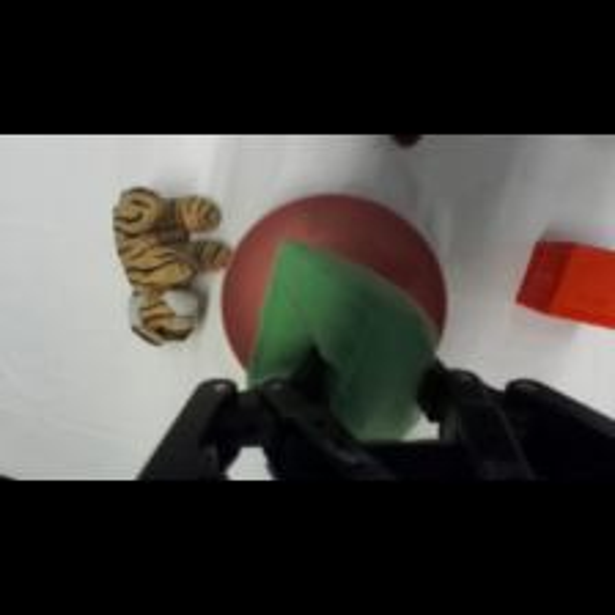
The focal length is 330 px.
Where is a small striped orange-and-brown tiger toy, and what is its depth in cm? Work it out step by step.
Position in the image: (166, 262)
Edge pixels: (164, 199), (188, 337)
Size in the image = √((188 − 164)² + (337 − 199)²) = 140 px
Actual size ≈ 12.0 cm
Distance from the camera = focal length × actual size ÷ size in the image = 330 × 12.0 ÷ 140 = 28.3 cm
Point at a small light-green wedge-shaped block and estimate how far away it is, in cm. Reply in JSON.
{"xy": [344, 344], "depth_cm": 12.9}
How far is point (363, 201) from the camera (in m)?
0.241
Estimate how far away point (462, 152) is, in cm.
28.3
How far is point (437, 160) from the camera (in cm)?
28.6
